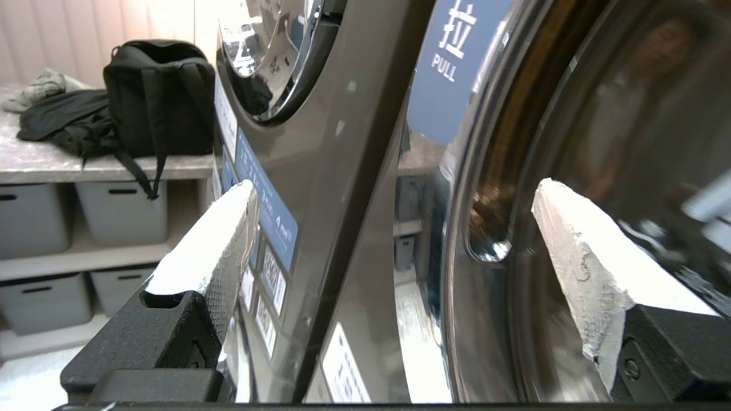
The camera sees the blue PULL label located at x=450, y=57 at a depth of 186 millimetres.
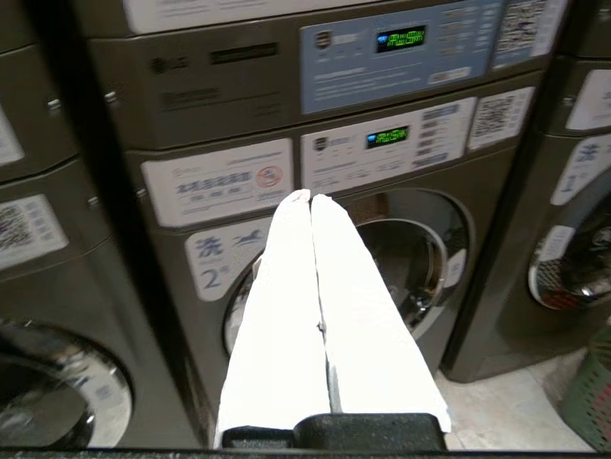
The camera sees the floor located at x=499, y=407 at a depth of 1291 millimetres.
